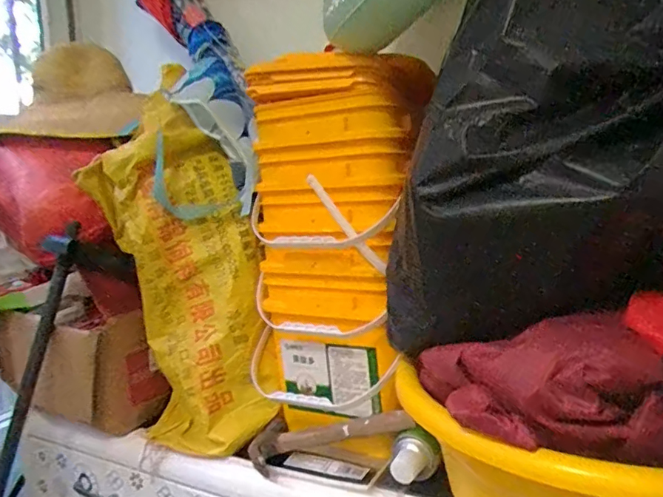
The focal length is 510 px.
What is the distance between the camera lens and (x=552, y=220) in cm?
47.8

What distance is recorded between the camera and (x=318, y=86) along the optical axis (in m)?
0.69

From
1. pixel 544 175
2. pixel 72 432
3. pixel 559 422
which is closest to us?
pixel 559 422

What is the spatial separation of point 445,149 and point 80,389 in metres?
0.75

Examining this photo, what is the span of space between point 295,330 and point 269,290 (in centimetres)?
9.8

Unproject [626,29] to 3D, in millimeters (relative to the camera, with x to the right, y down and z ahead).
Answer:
(263, -195, 452)

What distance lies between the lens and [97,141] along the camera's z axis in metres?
0.91

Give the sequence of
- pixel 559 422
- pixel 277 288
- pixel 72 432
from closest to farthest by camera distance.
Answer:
pixel 559 422
pixel 277 288
pixel 72 432

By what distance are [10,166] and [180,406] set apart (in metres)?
0.49

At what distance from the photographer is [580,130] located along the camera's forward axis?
0.46 metres

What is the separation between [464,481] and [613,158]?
42.1 cm

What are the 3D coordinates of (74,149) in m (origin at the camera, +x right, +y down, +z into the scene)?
(-0.457, -0.176, 0.901)

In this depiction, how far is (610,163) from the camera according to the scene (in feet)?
1.50

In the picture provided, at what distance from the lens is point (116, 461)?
87.0 centimetres

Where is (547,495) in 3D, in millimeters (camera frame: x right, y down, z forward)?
(256, 292, 601)

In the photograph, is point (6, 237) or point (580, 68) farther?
point (6, 237)

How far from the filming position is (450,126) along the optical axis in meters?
0.49

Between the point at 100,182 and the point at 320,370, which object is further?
the point at 100,182

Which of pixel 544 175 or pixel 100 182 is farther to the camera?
pixel 100 182

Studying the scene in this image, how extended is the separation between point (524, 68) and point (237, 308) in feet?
1.86

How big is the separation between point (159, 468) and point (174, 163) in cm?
50.0

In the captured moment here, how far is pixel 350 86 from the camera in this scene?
664 millimetres

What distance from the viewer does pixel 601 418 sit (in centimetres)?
40.8
